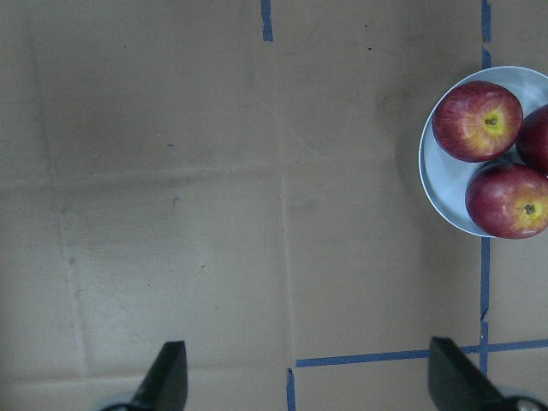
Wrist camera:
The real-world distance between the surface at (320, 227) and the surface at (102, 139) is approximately 10 inches.
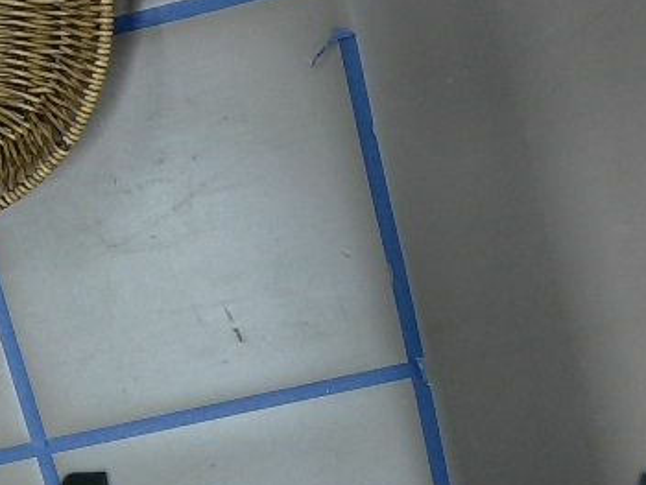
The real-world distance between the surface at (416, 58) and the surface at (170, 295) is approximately 8 inches.
